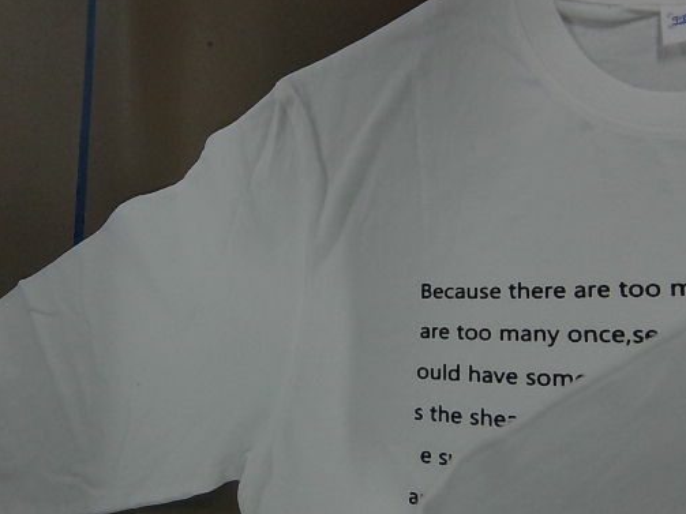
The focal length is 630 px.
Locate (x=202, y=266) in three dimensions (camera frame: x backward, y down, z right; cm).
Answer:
(-43.0, 0.7, -9.6)

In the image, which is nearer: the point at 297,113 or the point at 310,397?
the point at 310,397

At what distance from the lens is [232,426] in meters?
0.40

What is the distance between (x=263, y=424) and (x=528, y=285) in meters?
0.18

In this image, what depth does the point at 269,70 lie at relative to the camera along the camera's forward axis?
1.419ft

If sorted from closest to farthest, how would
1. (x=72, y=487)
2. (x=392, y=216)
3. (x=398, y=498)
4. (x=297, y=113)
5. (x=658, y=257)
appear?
(x=658, y=257) → (x=398, y=498) → (x=392, y=216) → (x=297, y=113) → (x=72, y=487)

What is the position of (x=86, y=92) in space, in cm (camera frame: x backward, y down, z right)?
(-50.5, -13.2, -20.5)

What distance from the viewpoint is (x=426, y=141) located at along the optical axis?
14.76 inches

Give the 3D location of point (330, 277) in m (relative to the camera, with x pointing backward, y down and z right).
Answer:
(-0.388, 0.013, -0.008)

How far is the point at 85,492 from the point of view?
445mm

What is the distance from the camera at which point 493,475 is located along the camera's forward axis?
22.9 centimetres

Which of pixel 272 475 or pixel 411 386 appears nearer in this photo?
pixel 411 386

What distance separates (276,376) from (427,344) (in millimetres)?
100

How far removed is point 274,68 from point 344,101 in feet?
0.20

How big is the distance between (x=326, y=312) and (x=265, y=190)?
0.09 metres

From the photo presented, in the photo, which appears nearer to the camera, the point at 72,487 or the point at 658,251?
the point at 658,251

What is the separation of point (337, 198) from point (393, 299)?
0.07m

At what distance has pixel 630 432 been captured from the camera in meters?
0.25

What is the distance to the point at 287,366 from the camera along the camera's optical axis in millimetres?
392

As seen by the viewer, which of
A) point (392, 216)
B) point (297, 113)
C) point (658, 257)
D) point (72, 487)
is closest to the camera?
point (658, 257)

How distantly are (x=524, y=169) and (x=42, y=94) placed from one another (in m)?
0.40

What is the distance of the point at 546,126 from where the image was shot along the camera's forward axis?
13.64 inches

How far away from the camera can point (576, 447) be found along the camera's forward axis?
0.794ft
